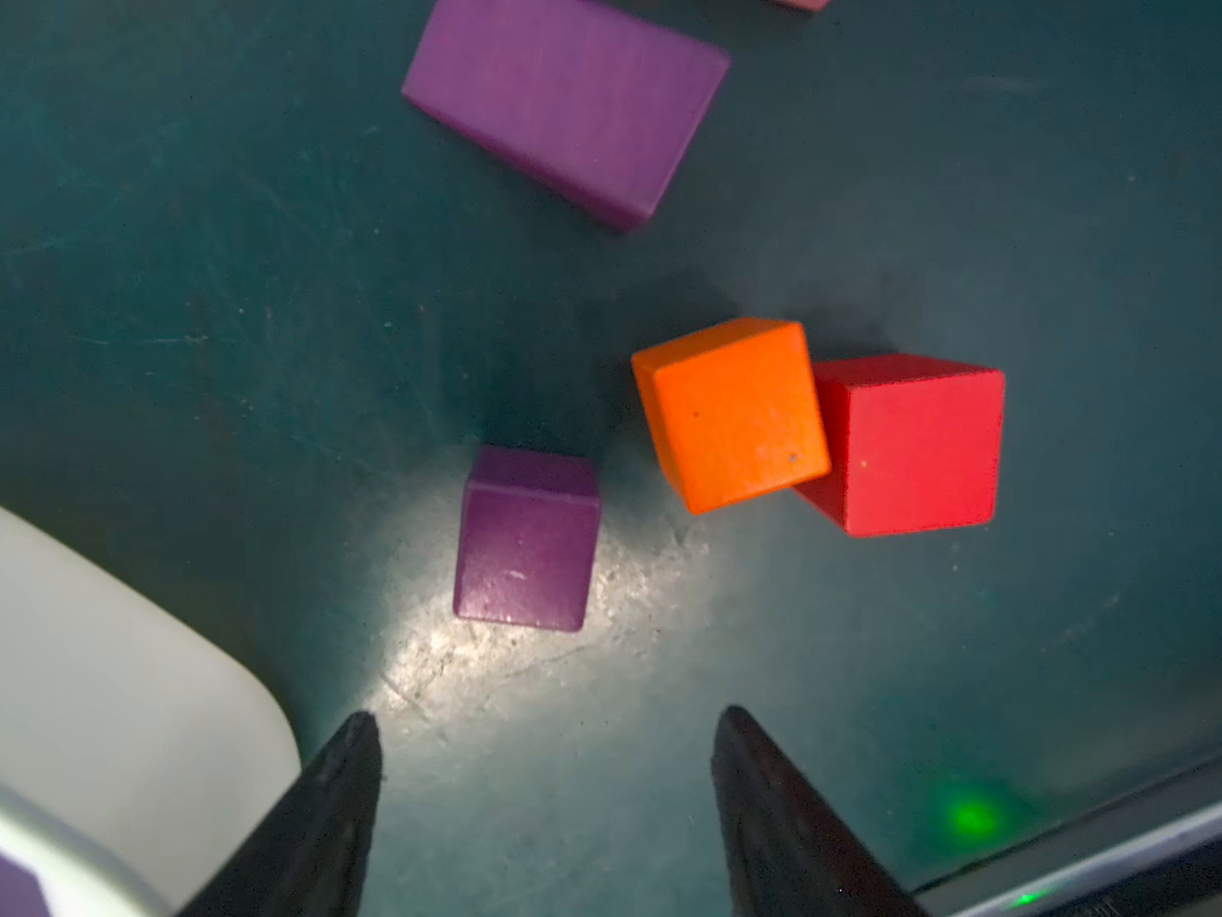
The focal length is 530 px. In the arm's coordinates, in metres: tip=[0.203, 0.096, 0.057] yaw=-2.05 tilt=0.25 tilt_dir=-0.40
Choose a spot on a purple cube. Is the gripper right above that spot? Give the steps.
Purple cube: pixel (528, 541)
Going straight down, the gripper lands at: (540, 605)
Offset right in the picture ≈ -0.003 m
Offset up in the picture ≈ 0.029 m
Picture right, in the arm's axes = (cos(yaw), sin(yaw)) = (cos(-2.05), sin(-2.05)) = (-0.461, -0.887)
Picture up, in the arm's axes = (-sin(yaw), cos(yaw)) = (0.887, -0.461)
Move = offset right × picture right + offset up × picture up = -0.003 × (-0.461, -0.887) + 0.029 × (0.887, -0.461) = (0.027, -0.011) m
Target = tip + move = (0.203, 0.096) + (0.027, -0.011) = (0.230, 0.085) m
Distance to move = √(0.027² + (-0.011)²) = 0.029 m
Lined up (within 0.02 m)? 0.029 ≥ 0.02, so no
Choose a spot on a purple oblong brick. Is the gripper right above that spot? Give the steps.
Purple oblong brick: pixel (563, 108)
Going straight down, the gripper lands at: (540, 605)
Offset right in the picture ≈ 0.004 m
Offset up in the picture ≈ 0.108 m
Picture right, in the arm's axes = (cos(yaw), sin(yaw)) = (cos(-2.05), sin(-2.05)) = (-0.461, -0.887)
Picture up, in the arm's axes = (-sin(yaw), cos(yaw)) = (0.887, -0.461)
Move = offset right × picture right + offset up × picture up = 0.004 × (-0.461, -0.887) + 0.108 × (0.887, -0.461) = (0.094, -0.053) m
Target = tip + move = (0.203, 0.096) + (0.094, -0.053) = (0.297, 0.043) m
Distance to move = √(0.094² + (-0.053)²) = 0.108 m
Lined up (within 0.02 m)? 0.108 ≥ 0.02, so no
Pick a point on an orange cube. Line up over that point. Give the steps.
Orange cube: pixel (732, 415)
Going straight down, the gripper lands at: (540, 605)
Offset right in the picture ≈ 0.038 m
Offset up in the picture ≈ 0.053 m
Picture right, in the arm's axes = (cos(yaw), sin(yaw)) = (cos(-2.05), sin(-2.05)) = (-0.461, -0.887)
Picture up, in the arm's axes = (-sin(yaw), cos(yaw)) = (0.887, -0.461)
Move = offset right × picture right + offset up × picture up = 0.038 × (-0.461, -0.887) + 0.053 × (0.887, -0.461) = (0.029, -0.058) m
Target = tip + move = (0.203, 0.096) + (0.029, -0.058) = (0.232, 0.038) m
Distance to move = √(0.029² + (-0.058)²) = 0.065 m
Lined up to begin with (within 0.02 m)? 0.065 ≥ 0.02, so no
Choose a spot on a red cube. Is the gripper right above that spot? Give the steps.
Red cube: pixel (910, 442)
Going straight down, the gripper lands at: (540, 605)
Offset right in the picture ≈ 0.072 m
Offset up in the picture ≈ 0.049 m
Picture right, in the arm's axes = (cos(yaw), sin(yaw)) = (cos(-2.05), sin(-2.05)) = (-0.461, -0.887)
Picture up, in the arm's axes = (-sin(yaw), cos(yaw)) = (0.887, -0.461)
Move = offset right × picture right + offset up × picture up = 0.072 × (-0.461, -0.887) + 0.049 × (0.887, -0.461) = (0.010, -0.086) m
Target = tip + move = (0.203, 0.096) + (0.010, -0.086) = (0.213, 0.010) m
Distance to move = √(0.010² + (-0.086)²) = 0.087 m
Lined up (within 0.02 m)? 0.087 ≥ 0.02, so no
